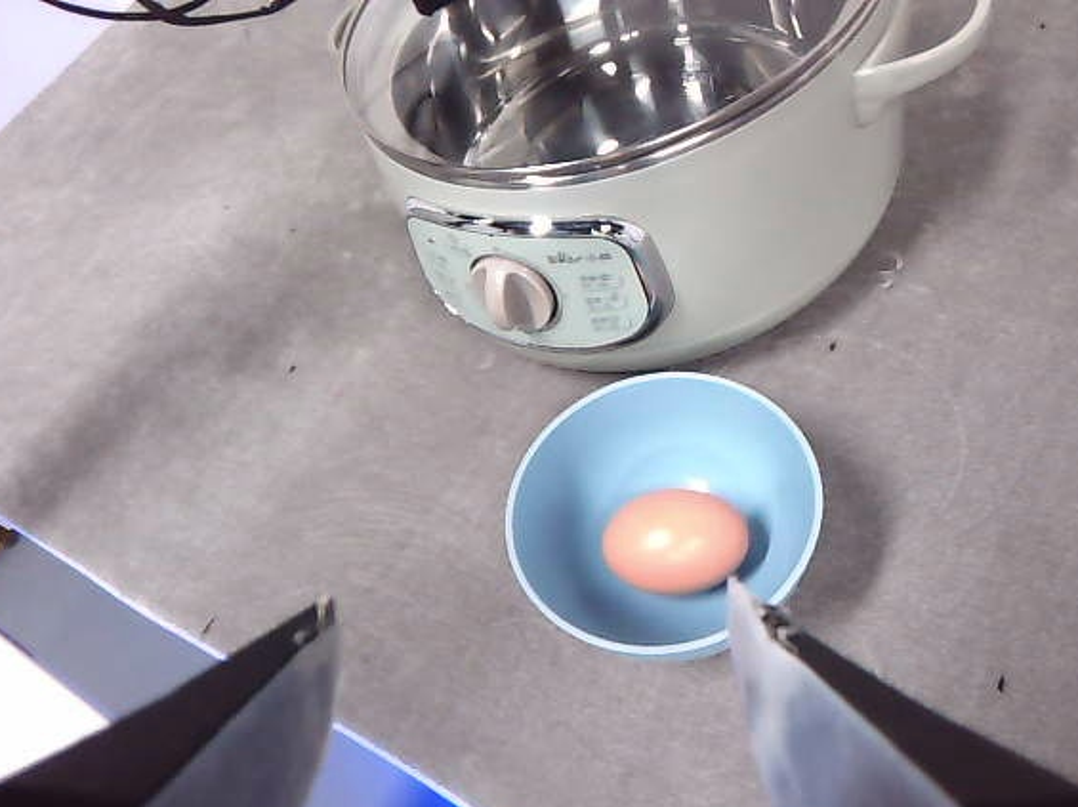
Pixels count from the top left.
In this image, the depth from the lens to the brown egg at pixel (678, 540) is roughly 33.4 cm.
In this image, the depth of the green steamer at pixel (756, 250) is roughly 35.0 cm.
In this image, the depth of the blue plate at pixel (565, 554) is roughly 35.9 cm.
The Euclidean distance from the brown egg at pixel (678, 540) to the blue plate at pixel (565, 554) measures 5.0 cm.
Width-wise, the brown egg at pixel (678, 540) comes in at 5.8 cm.
